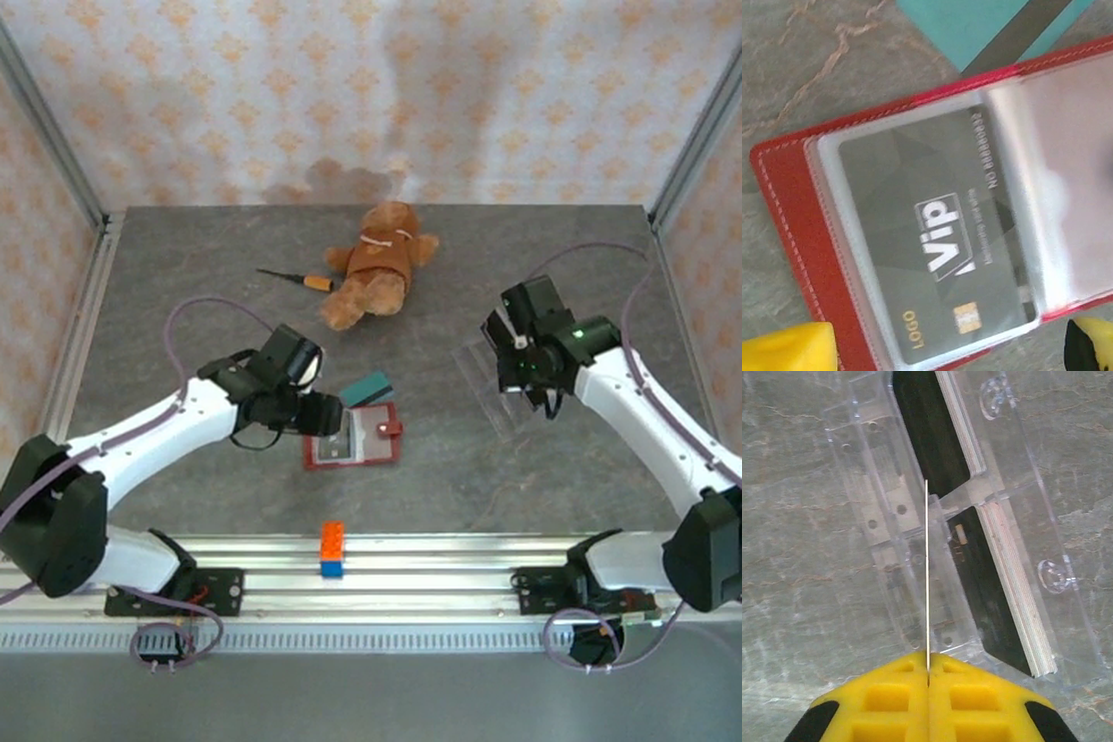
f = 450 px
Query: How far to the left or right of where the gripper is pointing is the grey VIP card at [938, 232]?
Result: 4 mm left
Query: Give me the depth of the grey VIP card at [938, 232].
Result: About 159 mm
